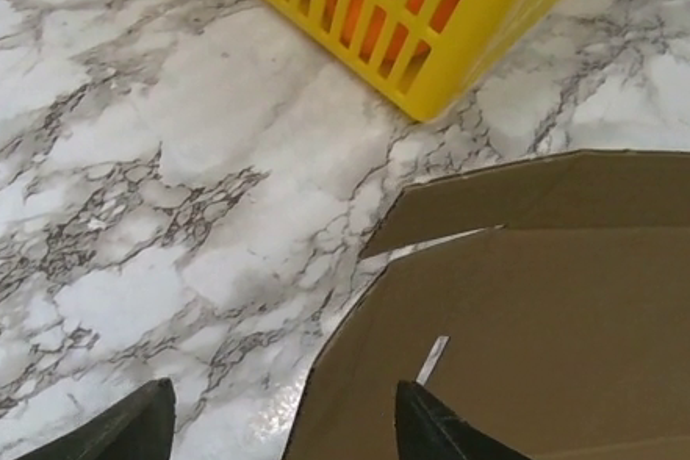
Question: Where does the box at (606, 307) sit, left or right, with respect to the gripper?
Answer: Easy: right.

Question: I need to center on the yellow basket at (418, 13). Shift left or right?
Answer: Should be right.

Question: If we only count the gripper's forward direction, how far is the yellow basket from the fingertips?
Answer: About 21.2 centimetres along the axis.

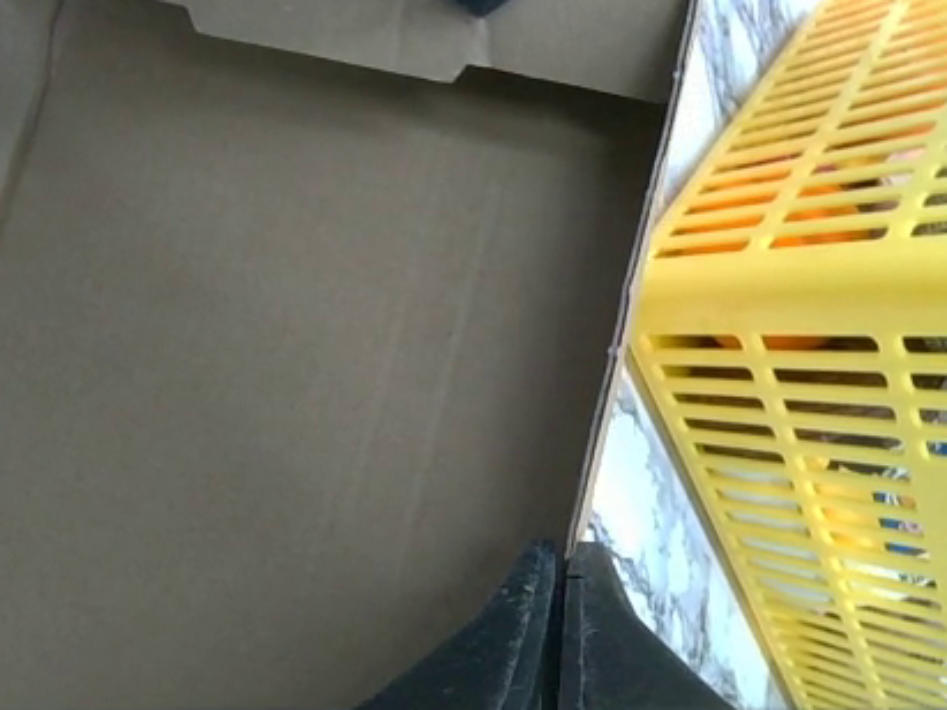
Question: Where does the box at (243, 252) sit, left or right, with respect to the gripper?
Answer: Easy: left.

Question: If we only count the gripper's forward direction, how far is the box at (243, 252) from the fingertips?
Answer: About 5.2 centimetres along the axis.

